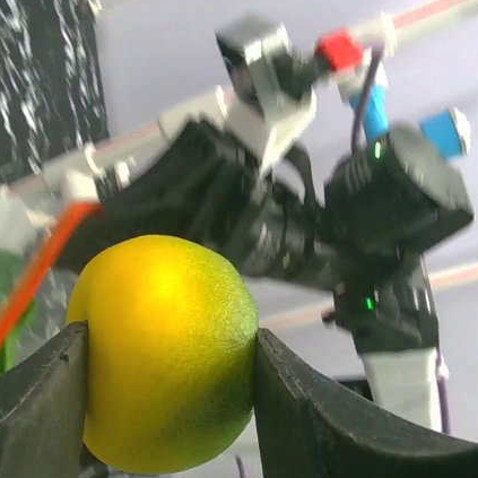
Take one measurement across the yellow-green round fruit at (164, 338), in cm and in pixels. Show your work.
Real size: about 6.6 cm
Endpoints: (150, 235), (183, 469)
Size in the image = sqrt((183 - 150)^2 + (469 - 235)^2) = 236 px
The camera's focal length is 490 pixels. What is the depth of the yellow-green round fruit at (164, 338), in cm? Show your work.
Depth = focal length * real size / size in the image = 490 * 6.6 / 236 = 13.7 cm
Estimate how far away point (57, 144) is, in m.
0.769
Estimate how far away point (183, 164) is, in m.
0.261
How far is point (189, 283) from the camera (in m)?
0.132
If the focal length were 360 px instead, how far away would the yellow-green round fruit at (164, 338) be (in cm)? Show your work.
Depth = focal length * real size / size in the image = 360 * 6.6 / 236 = 10.1 cm
